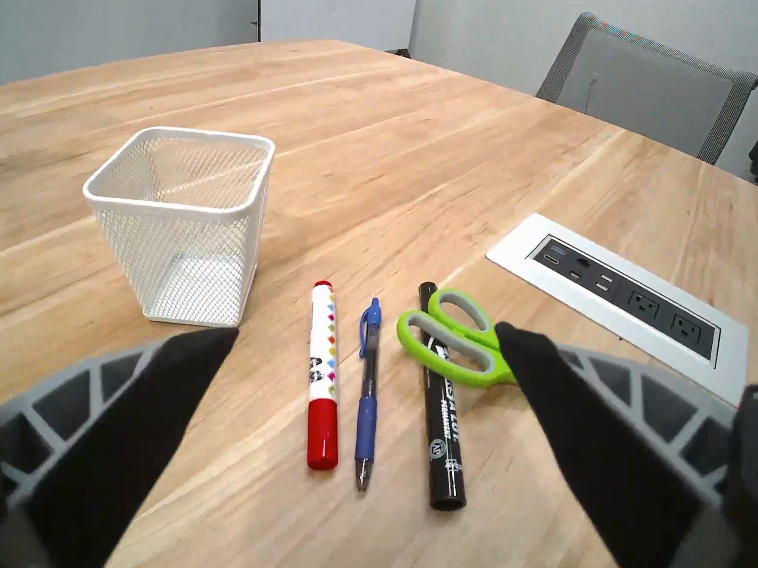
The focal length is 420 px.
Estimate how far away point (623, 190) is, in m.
0.56
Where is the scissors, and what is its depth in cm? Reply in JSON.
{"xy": [476, 341], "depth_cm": 28.2}
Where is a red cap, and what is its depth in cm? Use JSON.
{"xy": [321, 410], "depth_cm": 23.4}
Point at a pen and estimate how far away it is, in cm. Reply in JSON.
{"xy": [372, 317], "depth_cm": 30.7}
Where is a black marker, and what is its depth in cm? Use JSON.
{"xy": [441, 419], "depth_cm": 23.7}
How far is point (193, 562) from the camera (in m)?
0.17
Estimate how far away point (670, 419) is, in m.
0.07
